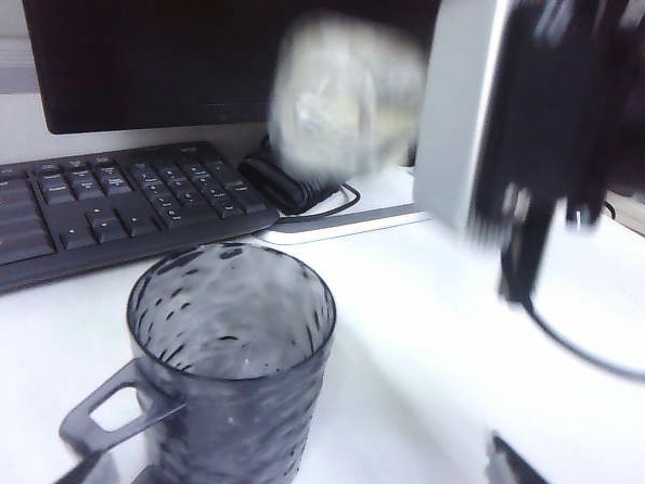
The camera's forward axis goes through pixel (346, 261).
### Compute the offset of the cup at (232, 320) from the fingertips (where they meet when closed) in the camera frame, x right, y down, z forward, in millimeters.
(-45, -10, 138)

